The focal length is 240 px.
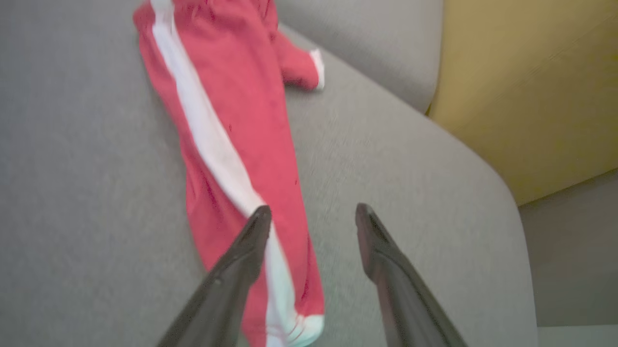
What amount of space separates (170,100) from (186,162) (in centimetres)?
5.0

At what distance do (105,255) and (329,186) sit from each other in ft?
0.580

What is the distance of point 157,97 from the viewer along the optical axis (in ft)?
0.645

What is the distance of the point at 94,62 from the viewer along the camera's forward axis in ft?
0.617

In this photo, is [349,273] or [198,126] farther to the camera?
[349,273]

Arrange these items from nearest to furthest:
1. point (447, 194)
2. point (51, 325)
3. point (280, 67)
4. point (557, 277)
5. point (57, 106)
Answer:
point (51, 325), point (57, 106), point (280, 67), point (447, 194), point (557, 277)

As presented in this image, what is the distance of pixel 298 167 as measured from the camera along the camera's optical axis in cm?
22.4

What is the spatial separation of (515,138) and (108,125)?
625 millimetres

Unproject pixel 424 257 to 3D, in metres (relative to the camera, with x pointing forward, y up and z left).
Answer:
(0.246, -0.067, -0.120)

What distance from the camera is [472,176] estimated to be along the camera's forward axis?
36.7 cm

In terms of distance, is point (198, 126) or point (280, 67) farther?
point (280, 67)

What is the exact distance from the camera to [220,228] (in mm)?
163

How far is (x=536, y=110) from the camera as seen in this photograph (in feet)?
1.333

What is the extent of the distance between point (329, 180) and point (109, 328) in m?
0.194

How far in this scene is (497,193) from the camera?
1.280 feet

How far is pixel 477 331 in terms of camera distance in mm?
239

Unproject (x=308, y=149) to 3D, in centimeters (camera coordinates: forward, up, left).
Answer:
(23.8, 4.3, 0.1)
